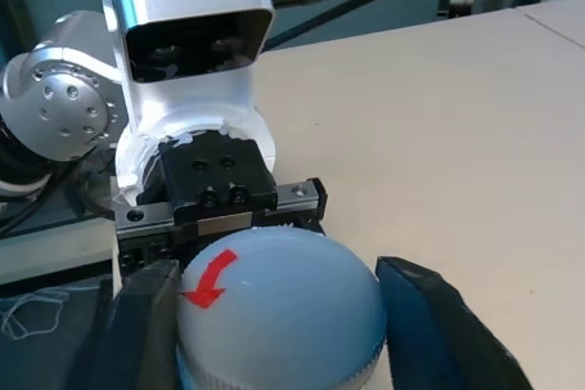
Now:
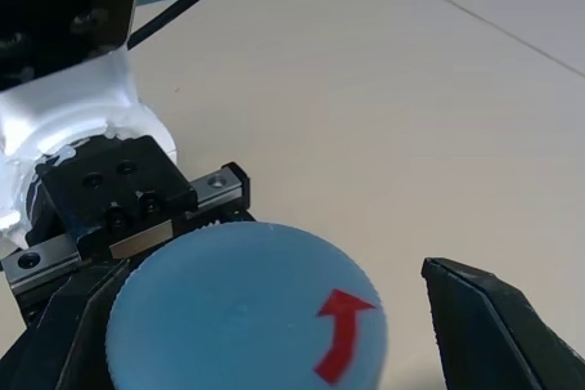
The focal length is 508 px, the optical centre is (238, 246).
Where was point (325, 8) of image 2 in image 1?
[463, 57]
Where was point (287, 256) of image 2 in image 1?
moved
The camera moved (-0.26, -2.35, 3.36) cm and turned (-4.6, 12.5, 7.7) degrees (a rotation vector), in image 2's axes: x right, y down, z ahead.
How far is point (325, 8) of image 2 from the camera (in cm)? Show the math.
Same point in image 1: (463, 57)
Lens distortion: small
With the camera's turn undone = (463, 57) rotated by (4.6, -12.5, -7.7) degrees = (317, 2)
Parallax in x = 317 - 325 = -8 px, too small to triangulate
Depth by eye ~ 64.1 cm
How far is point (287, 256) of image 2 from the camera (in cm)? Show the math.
Same point in image 1: it moved, so can't triangulate
Depth by eye ~ 10.6 cm
